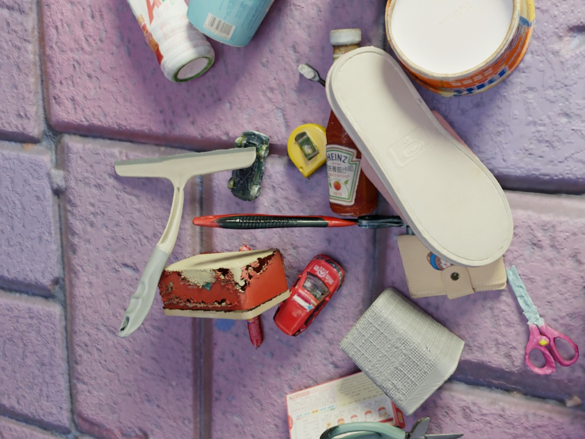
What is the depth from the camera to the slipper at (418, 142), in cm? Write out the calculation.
Edge pixels: (335, 60), (500, 258)
Real size parallel to the image plane ≈ 27.7 cm
Size in the image = √((500 − 335)² + (258 − 60)²) = 258 px
Focal length ≈ 560 px
Depth = focal length × real size / size in the image = 560 × 27.7 / 258 = 60.1 cm
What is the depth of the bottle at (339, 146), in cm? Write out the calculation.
Edge pixels: (336, 29), (355, 216)
Real size parallel to the image plane ≈ 21.2 cm
Size in the image = √((355 − 336)² + (216 − 29)²) = 188 px
Depth = focal length × real size / size in the image = 560 × 21.2 / 188 = 63.1 cm
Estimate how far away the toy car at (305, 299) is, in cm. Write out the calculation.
Edge pixels: (335, 260), (281, 330)
Real size parallel to the image plane ≈ 11.4 cm
Size in the image = √((335 − 281)² + (330 − 260)²) = 88 px
Depth = focal length × real size / size in the image = 560 × 11.4 / 88 = 72.5 cm
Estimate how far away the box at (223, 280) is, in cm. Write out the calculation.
Edge pixels: (159, 291), (287, 282)
Real size parallel to the image plane ≈ 16.2 cm
Size in the image = √((287 − 159)² + (291 − 282)²) = 128 px
Depth = focal length × real size / size in the image = 560 × 16.2 / 128 = 70.9 cm
